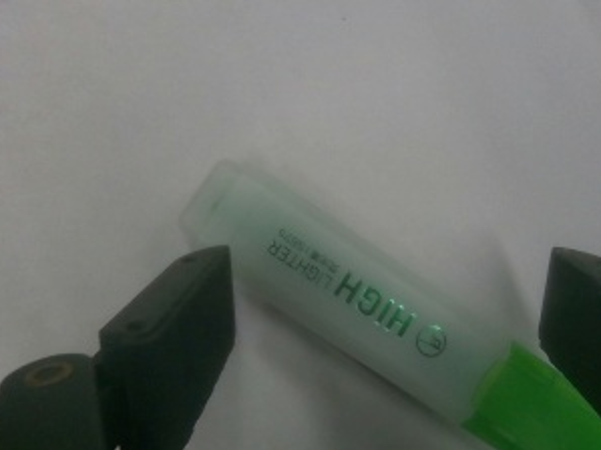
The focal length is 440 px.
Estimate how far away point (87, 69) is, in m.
0.12
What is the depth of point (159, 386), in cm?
6.2
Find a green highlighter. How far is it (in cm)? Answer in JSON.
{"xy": [447, 352], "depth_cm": 10.0}
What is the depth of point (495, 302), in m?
0.12
